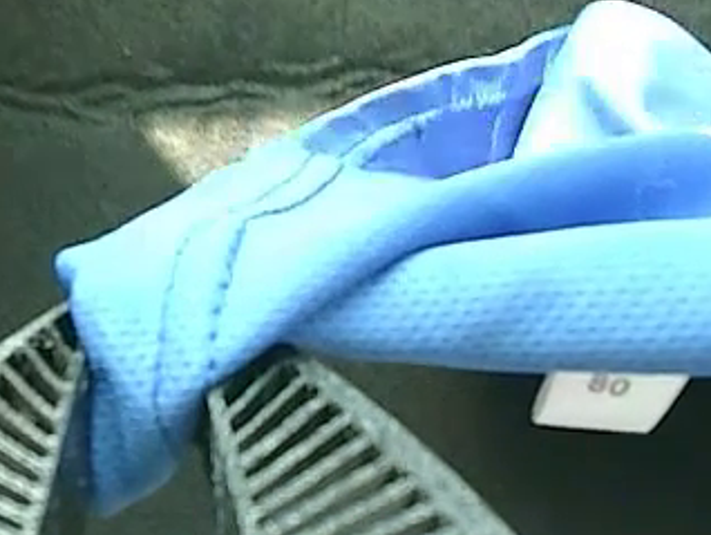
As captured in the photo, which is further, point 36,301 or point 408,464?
point 36,301

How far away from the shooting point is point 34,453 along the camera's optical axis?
0.337 feet

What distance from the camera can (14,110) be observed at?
354 millimetres

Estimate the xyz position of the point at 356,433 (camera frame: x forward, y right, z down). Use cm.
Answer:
(10.8, 0.0, 1.7)

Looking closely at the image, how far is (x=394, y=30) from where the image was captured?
0.34 meters

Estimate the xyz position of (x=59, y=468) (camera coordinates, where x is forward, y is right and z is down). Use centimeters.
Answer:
(10.3, -3.0, 2.0)

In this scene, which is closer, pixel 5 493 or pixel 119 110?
pixel 5 493

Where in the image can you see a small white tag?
[607,397]

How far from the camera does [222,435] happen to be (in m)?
0.11

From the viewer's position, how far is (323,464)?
0.10m

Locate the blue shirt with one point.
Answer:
(510, 263)

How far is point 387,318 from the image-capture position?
123mm

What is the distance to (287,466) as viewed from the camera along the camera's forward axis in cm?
10.3

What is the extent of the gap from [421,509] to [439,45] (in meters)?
0.26

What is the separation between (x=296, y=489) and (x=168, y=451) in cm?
2.4

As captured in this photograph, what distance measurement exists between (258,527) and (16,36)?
0.31 metres

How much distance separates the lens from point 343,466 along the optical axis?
0.340 feet

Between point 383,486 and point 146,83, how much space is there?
274 millimetres
